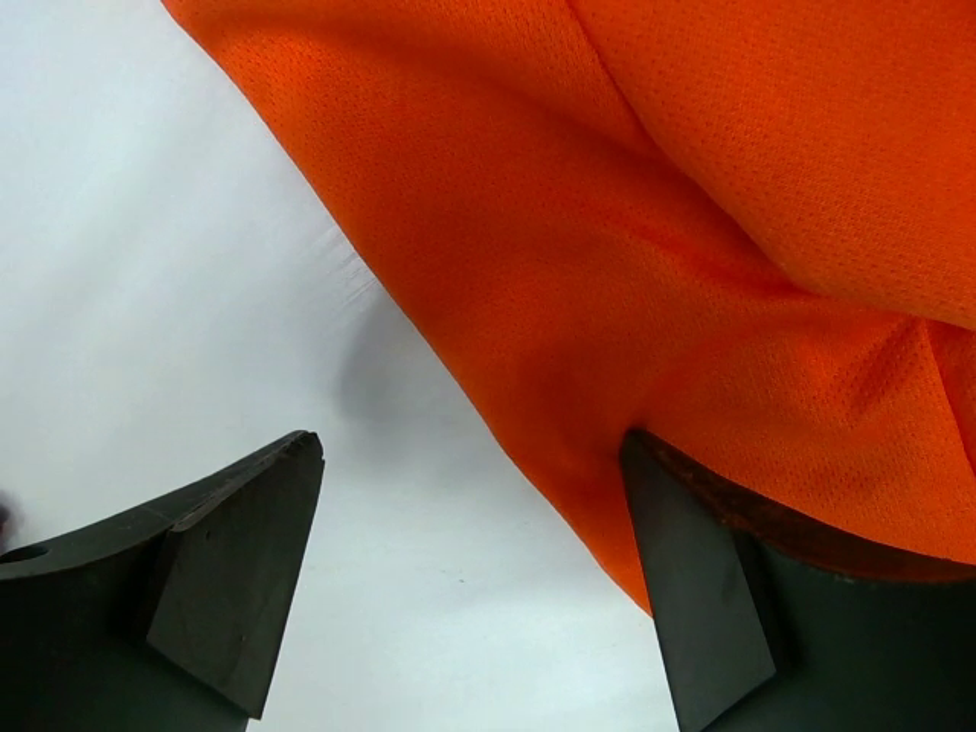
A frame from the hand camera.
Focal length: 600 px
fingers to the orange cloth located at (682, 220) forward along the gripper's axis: 0.014 m
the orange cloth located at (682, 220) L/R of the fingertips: Right
